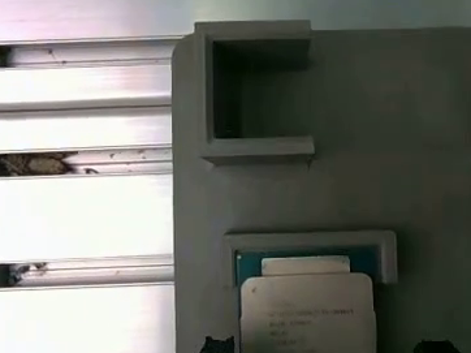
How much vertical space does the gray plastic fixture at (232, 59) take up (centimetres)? It stands 4.4 cm high.
